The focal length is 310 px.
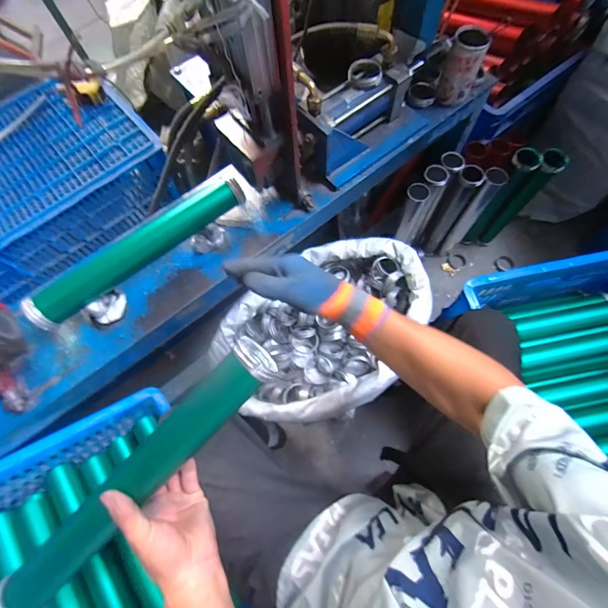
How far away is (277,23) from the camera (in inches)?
12.90

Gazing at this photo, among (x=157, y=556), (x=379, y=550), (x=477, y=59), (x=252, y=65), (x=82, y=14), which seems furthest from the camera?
(x=82, y=14)

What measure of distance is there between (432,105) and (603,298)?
22.75 inches

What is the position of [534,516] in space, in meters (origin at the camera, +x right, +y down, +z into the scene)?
(0.184, 0.170, 0.248)

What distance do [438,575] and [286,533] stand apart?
23.9 centimetres

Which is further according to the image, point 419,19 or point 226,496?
point 419,19

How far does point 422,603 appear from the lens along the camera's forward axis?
25.6 centimetres

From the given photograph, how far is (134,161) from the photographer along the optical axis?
30.99 inches

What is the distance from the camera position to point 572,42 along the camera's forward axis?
805mm

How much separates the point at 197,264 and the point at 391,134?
0.449m

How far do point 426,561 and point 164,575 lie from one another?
0.252 m

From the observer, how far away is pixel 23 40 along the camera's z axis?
1453 mm

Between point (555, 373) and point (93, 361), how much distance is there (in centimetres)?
98.6

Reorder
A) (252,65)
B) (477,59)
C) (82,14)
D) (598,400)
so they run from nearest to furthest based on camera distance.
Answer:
1. (252,65)
2. (477,59)
3. (598,400)
4. (82,14)

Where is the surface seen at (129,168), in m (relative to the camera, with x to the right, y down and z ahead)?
(-0.446, -0.346, 0.793)

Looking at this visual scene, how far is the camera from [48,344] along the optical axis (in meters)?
0.501

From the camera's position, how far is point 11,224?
0.729m

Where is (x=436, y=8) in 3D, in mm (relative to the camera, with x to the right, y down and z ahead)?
(248, -553, 583)

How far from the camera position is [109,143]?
0.801 m

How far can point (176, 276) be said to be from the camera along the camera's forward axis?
53.4 centimetres

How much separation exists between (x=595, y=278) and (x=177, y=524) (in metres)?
0.934

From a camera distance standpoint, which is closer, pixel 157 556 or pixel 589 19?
pixel 157 556

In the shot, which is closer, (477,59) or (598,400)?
(477,59)
